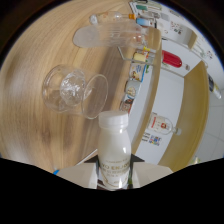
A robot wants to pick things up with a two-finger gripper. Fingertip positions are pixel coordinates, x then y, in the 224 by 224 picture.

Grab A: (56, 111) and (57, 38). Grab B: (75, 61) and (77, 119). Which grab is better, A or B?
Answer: B

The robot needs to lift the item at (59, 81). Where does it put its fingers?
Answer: [[70, 120], [87, 65]]

